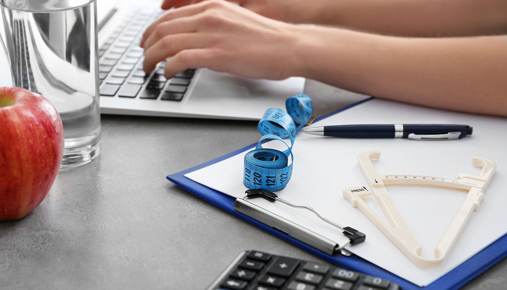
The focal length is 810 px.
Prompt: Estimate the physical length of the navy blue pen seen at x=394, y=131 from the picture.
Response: 5.6 inches

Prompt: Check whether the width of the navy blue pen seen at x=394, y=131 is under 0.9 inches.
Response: yes

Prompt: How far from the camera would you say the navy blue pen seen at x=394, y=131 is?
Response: 27.0 inches

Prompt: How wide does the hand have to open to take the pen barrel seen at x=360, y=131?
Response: 0.4 inches

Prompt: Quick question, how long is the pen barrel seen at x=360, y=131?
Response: 2.3 inches

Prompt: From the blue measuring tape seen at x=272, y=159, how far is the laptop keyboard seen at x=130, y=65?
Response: 9.8 inches

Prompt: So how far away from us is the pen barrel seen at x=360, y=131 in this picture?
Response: 27.0 inches

